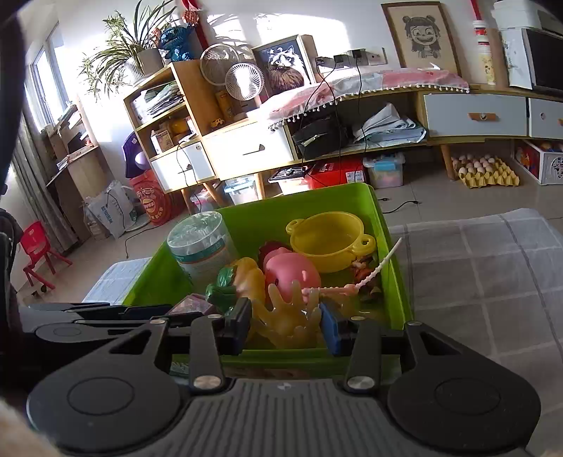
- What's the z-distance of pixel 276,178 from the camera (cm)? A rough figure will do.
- 114 centimeters
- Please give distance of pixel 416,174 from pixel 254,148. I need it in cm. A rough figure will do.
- 74 centimeters
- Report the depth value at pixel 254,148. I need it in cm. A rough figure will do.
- 107 centimeters
